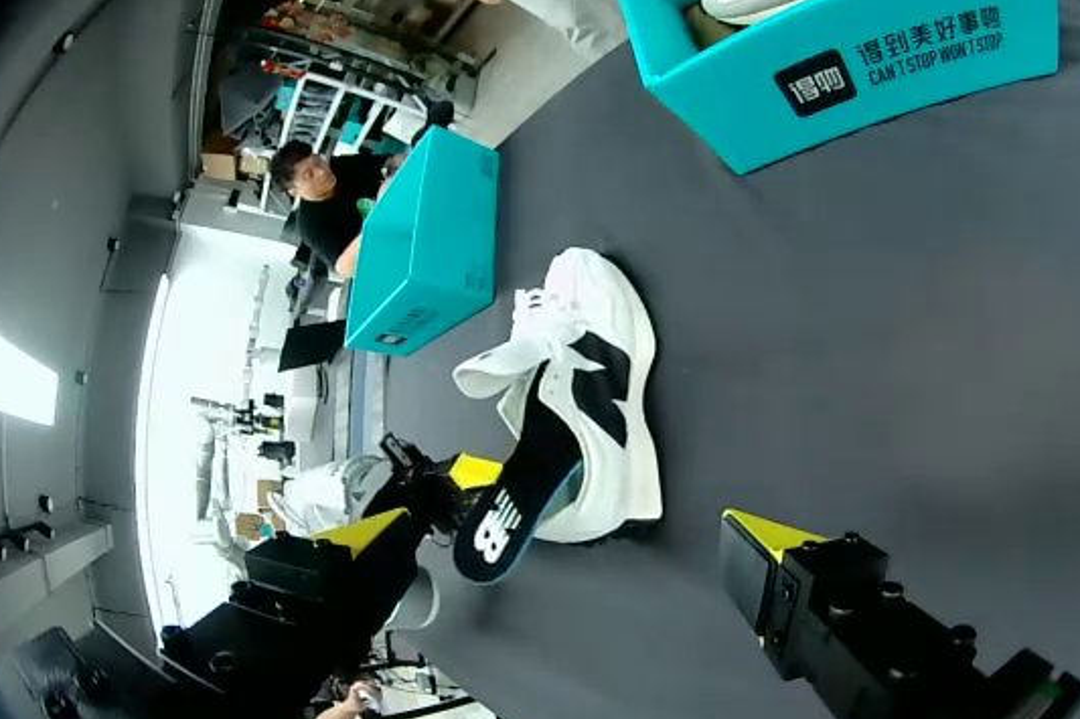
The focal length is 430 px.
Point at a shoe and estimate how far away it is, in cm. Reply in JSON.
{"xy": [574, 359], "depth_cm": 36.1}
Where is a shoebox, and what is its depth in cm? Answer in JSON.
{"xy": [426, 264], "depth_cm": 55.6}
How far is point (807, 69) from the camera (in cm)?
21.0
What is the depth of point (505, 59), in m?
2.653
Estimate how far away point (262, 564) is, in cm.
6.1
